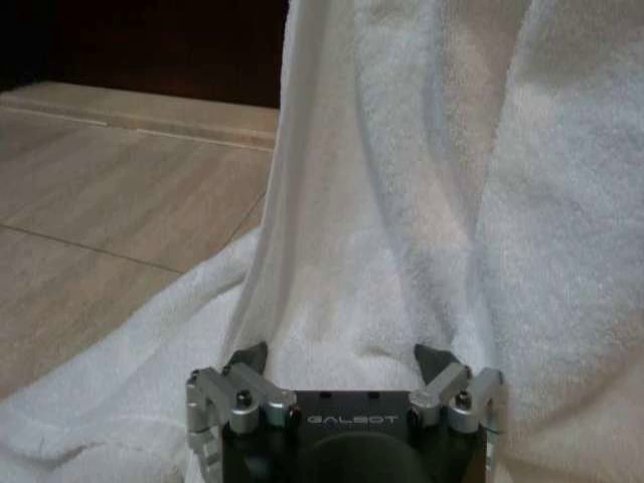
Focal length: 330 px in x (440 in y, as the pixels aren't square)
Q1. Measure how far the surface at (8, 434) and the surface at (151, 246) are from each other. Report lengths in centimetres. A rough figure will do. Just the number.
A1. 19

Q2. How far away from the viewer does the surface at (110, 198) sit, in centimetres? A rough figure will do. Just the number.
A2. 44

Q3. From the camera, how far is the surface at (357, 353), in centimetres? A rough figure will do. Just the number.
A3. 21

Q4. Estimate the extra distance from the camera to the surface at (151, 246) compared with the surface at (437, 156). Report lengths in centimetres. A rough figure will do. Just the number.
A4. 19

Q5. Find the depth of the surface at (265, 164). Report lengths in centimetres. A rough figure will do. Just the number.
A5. 51

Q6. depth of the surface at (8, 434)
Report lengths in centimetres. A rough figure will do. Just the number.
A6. 21

